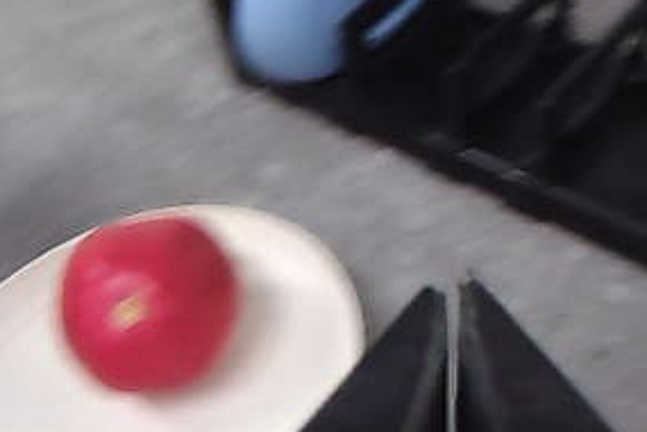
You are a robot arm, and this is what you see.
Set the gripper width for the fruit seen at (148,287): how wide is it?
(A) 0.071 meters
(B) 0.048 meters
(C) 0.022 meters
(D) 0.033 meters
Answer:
A
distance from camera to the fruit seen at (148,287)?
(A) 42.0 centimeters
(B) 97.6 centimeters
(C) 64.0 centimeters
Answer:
A
